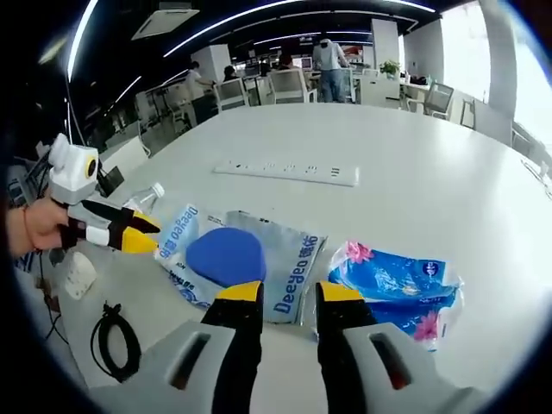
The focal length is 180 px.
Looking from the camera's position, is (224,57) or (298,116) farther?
(224,57)

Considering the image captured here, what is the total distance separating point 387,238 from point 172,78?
6.018m

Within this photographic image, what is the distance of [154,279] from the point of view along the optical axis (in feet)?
0.601

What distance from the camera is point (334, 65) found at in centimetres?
182.7

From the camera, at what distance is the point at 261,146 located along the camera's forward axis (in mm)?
431

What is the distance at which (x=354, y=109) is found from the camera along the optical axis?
61.7 centimetres

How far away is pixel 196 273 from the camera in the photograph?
7.21 inches

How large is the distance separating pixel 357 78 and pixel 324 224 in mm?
2835

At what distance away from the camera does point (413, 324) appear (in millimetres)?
101

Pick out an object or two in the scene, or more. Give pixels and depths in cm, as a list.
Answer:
- tissue pack [401, 289]: 12.8 cm

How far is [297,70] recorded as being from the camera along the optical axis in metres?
1.727

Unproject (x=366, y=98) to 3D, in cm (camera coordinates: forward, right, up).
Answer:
(224.9, 123.4, 154.9)

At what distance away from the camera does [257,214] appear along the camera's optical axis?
25.4 cm

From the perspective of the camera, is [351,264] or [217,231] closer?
[351,264]

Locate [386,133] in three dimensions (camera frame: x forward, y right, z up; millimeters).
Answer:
(415, 275, 184)

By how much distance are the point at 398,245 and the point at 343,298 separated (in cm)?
13.9

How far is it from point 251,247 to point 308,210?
95mm

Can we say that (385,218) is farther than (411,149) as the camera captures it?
No
